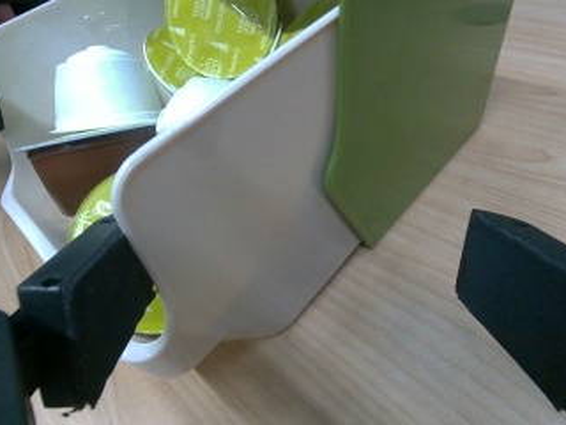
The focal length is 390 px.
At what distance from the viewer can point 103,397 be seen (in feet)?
0.514

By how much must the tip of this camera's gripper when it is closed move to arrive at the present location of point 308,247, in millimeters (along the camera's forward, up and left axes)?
(33, -7, -6)

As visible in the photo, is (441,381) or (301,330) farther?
(301,330)

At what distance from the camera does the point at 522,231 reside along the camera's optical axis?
81 millimetres

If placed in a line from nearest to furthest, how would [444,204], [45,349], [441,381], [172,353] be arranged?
[45,349]
[172,353]
[441,381]
[444,204]

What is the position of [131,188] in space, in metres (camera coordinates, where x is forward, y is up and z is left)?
(0.067, 0.004, 0.027)

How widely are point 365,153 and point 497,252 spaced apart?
65 millimetres

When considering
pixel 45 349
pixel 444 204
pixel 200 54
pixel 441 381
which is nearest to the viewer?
pixel 45 349

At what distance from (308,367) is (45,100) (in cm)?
16.5

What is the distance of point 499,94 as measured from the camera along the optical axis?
258 millimetres

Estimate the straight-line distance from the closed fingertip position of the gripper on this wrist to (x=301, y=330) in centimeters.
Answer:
6.8

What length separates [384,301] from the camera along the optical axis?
16.9 centimetres

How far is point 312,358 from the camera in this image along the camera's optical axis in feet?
0.511

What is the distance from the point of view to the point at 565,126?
22.7 centimetres

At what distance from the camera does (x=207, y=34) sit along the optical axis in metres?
0.164

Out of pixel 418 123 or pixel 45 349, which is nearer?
pixel 45 349

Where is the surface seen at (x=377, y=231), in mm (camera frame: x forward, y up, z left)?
(182, -9, -44)

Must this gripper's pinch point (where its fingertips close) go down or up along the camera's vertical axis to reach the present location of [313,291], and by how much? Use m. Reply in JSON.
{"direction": "down", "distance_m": 0.028}

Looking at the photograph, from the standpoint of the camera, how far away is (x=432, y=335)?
0.511 feet

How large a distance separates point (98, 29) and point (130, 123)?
59 mm

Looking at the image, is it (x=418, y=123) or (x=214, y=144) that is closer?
(x=214, y=144)

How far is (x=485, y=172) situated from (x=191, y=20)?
168 mm

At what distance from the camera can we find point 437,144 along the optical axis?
0.633 feet

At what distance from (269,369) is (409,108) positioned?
117 millimetres

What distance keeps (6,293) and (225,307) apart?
16.8cm

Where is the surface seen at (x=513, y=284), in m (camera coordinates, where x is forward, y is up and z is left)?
(0.079, -0.014, -0.046)

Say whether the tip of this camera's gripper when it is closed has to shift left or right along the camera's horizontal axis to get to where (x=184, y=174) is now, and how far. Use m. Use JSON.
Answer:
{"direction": "left", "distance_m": 0.023}
